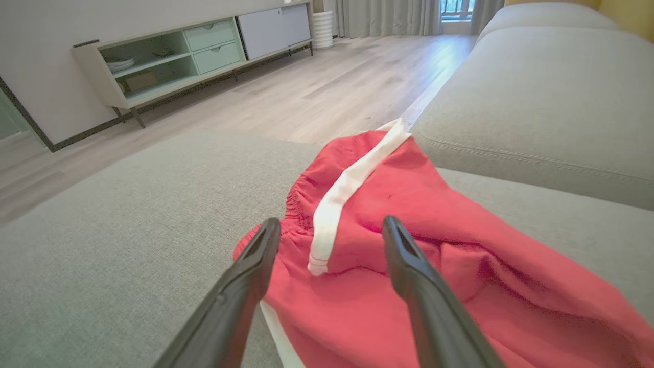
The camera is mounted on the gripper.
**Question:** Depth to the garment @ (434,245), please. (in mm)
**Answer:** 154 mm

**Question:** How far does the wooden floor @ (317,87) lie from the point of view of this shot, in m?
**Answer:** 1.838 m

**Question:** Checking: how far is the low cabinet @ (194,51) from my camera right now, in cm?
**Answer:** 173.0 cm

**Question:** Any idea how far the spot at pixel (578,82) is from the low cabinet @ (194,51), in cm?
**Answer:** 207.8 cm

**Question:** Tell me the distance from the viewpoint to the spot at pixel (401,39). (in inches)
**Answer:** 113.9 in

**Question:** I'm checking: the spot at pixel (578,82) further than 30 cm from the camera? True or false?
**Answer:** True

